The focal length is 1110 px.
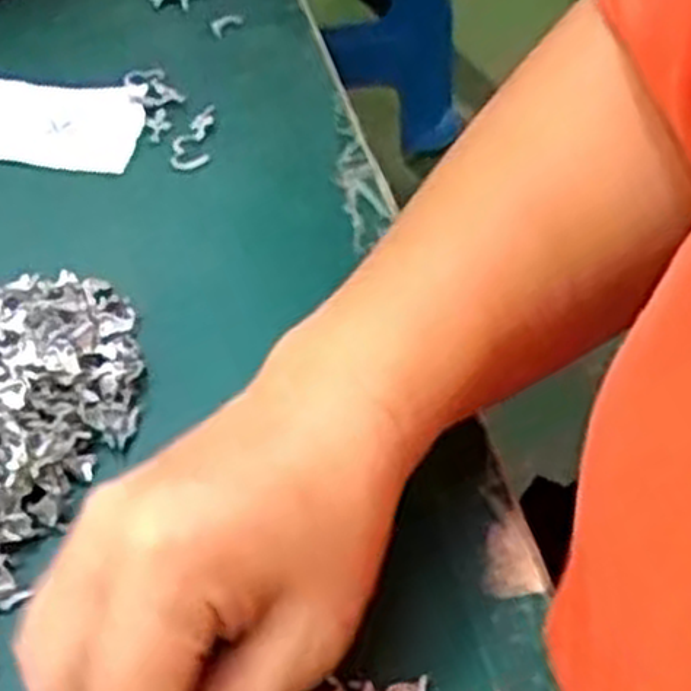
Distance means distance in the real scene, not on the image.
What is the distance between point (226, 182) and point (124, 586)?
0.237 meters

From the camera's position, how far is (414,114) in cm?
147.6

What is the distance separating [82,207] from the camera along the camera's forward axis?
44.3 cm

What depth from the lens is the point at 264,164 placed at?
0.455 m

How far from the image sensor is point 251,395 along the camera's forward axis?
30.2 cm

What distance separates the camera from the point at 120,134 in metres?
0.466

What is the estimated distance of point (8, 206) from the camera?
442 millimetres

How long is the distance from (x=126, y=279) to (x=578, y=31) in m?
0.181

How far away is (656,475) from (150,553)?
11.0 cm

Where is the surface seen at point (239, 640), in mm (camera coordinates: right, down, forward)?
(-26, 71, 264)

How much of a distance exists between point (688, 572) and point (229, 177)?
10.72 inches

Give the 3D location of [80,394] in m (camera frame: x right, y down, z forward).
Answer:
(-0.090, 0.016, 0.366)

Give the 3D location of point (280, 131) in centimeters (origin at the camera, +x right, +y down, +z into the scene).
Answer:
(-2.9, -8.9, 46.8)

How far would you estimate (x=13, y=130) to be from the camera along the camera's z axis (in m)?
0.464

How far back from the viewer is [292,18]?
52.0 cm

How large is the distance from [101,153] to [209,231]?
6.6cm

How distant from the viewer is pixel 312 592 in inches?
10.38
